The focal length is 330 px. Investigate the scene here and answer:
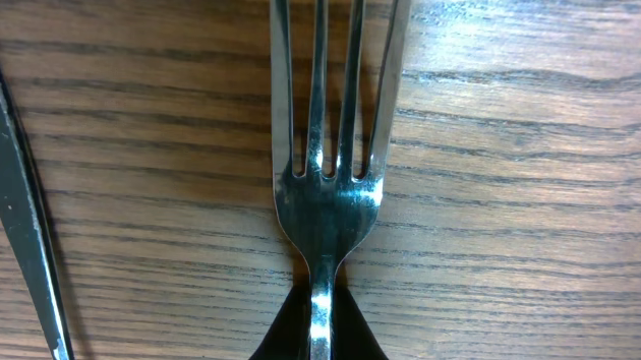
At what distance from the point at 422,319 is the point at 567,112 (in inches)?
2.67

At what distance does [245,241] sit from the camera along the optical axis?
0.086 metres

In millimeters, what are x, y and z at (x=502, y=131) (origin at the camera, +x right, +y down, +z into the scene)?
(38, -10, 69)

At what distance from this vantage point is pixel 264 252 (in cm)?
8.8

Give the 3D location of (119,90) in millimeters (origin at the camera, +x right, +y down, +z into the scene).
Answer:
(-41, -18, 68)

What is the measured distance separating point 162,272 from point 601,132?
4.42 inches

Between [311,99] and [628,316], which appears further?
[628,316]

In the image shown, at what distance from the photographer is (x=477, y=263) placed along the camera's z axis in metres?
0.087

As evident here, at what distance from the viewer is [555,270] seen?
0.286ft

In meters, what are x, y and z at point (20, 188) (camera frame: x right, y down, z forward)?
(-0.072, 0.002, 0.079)

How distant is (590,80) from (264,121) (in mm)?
65

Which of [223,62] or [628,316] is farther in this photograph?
[628,316]

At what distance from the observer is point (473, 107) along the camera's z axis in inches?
2.62

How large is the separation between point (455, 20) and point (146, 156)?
0.070 metres

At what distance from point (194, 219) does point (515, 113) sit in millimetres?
77

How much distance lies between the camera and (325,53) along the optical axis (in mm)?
62

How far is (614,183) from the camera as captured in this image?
0.074 m

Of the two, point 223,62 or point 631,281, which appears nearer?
point 223,62

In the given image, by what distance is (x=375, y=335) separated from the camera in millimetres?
103

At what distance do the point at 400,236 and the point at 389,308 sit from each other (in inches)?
1.08

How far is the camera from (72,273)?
0.311ft
